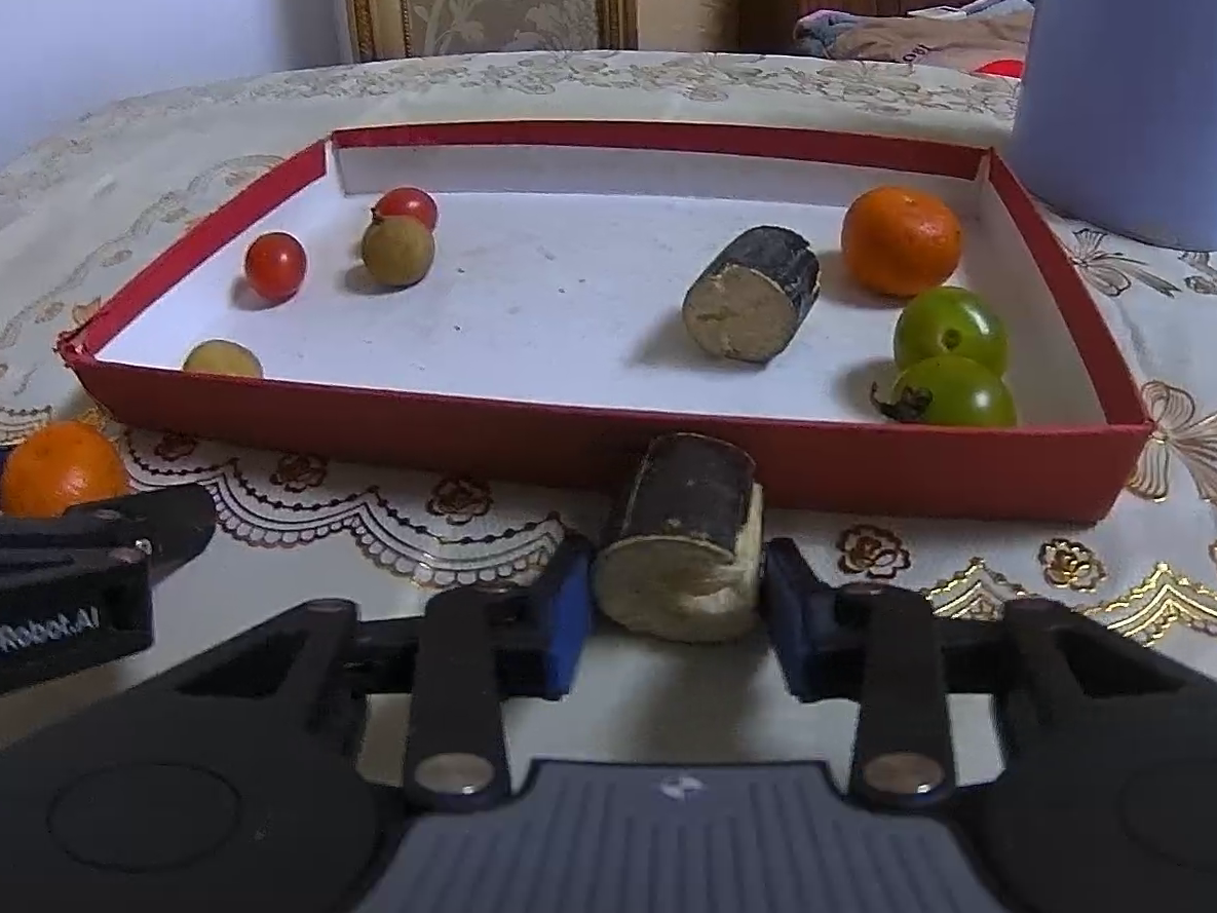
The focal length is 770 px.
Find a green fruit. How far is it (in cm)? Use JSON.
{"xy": [948, 321], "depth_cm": 20.5}
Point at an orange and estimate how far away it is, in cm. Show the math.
Pixel: (903, 237)
Opposite edges: (841, 232), (961, 252)
Span in the image = √((961 - 841)² + (252 - 232)²) = 122 px
Actual span ≈ 4.4 cm
Distance from the camera = focal length · actual span / span in the image = 770 · 4.4 / 122 = 27.8 cm
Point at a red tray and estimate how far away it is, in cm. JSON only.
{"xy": [537, 358], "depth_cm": 24.4}
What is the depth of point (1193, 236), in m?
0.32
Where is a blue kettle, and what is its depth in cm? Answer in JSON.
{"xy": [1153, 99], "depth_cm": 30.0}
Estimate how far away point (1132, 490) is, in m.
0.19
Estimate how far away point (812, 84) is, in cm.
52.5
